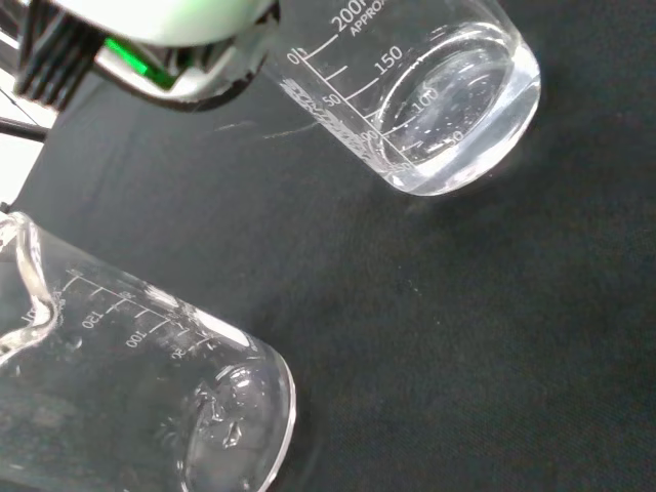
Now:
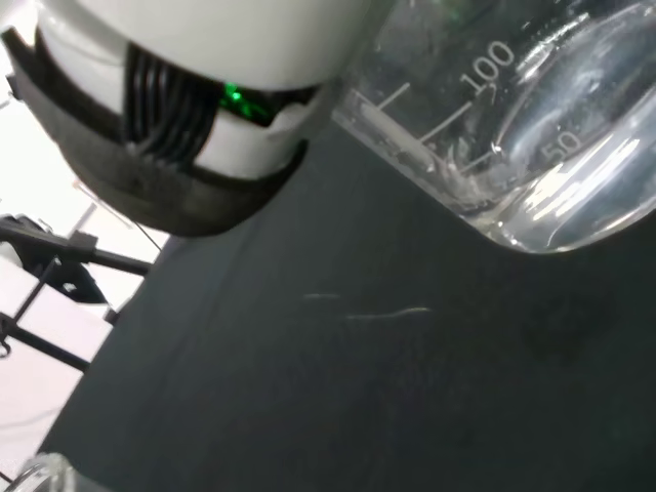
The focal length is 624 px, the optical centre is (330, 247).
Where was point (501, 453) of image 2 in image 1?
[399, 211]
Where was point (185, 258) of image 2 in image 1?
[88, 117]
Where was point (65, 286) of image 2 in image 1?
out of view
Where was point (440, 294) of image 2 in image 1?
hidden
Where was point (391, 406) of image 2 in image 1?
[307, 198]
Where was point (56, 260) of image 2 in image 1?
out of view
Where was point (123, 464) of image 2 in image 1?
hidden
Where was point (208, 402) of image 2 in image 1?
[134, 233]
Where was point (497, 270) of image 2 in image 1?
hidden
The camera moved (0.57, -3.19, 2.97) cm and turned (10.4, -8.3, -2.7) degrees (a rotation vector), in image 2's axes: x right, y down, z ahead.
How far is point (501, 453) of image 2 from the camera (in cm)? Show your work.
Match in image 1: (399, 211)
Lens distortion: small
With the camera's turn undone = (399, 211) rotated by (-10.4, 8.3, 2.7) degrees = (493, 331)
Shift in y = 331 - 453 = -122 px
Pixels from centre = 331 - 247 = 84 px
Depth = (focal length * move down - pixels from centre * move ahead) / shift = (624 * (-3.19) - 84 * 2.97) / (-122) = (-1990.56 - 249.48) / (-122) = -2240.04 / (-122) = 18.4 cm
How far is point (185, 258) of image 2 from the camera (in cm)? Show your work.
Match in image 1: (88, 117)
Lens distortion: small
With the camera's turn undone = (88, 117) rotated by (-10.4, 8.3, 2.7) degrees = (195, 227)
Shift in y = 227 - 258 = -31 px
Pixels from centre = 227 - 247 = -20 px
Depth = (focal length * move down - pixels from centre * move ahead) / shift = (624 * (-3.19) - (-20) * 2.97) / (-31) = (-1990.56 - (-59.4)) / (-31) = -1931.16 / (-31) = 62.3 cm
